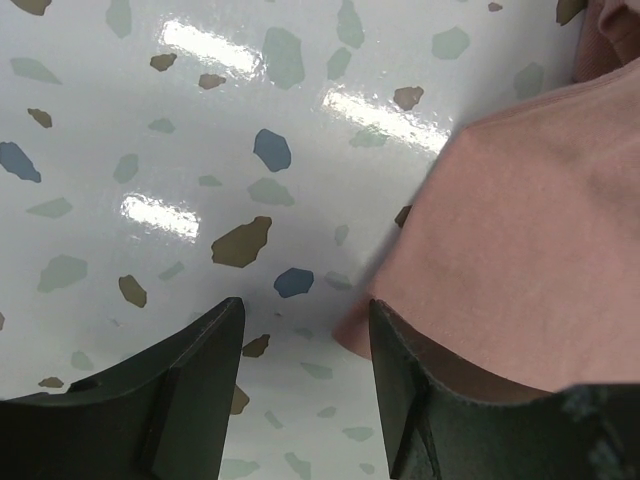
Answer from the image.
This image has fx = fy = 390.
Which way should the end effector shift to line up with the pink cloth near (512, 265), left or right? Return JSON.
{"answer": "right"}
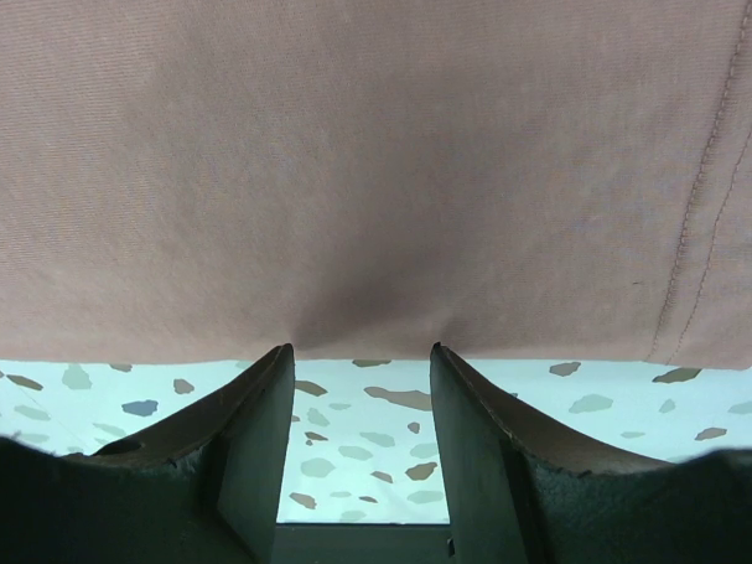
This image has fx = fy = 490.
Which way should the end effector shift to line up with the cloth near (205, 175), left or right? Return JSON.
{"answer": "left"}
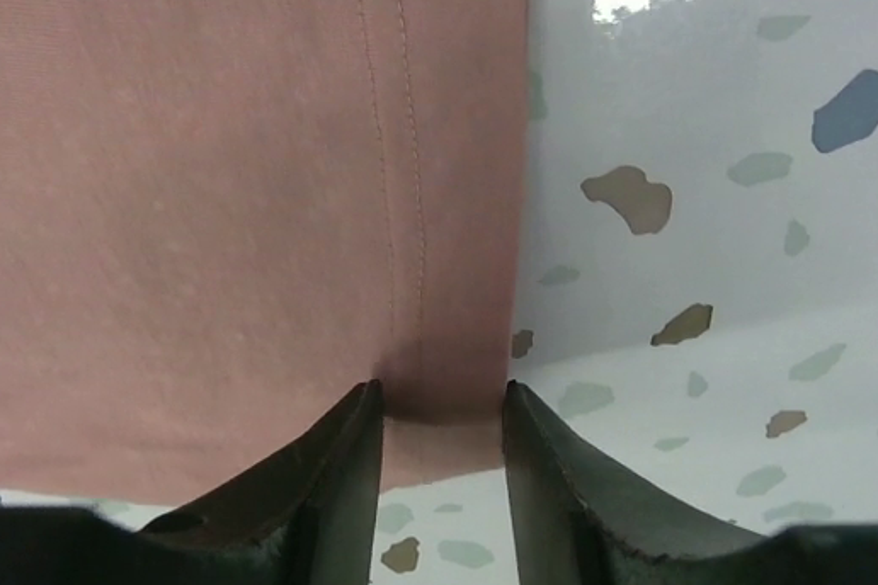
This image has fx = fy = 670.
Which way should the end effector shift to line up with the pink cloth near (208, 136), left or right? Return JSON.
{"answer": "left"}
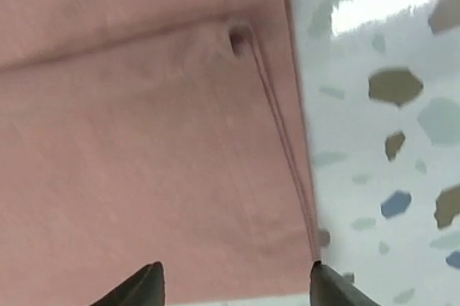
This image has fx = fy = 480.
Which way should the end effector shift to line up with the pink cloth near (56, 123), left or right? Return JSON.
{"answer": "left"}
